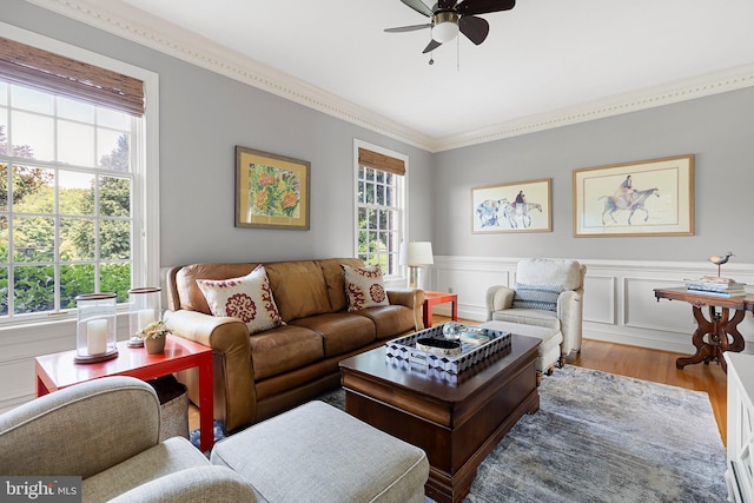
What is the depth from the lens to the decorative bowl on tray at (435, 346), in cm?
190.3
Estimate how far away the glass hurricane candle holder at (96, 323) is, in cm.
175.9
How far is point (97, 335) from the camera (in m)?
1.734
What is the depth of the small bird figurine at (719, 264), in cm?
309.2
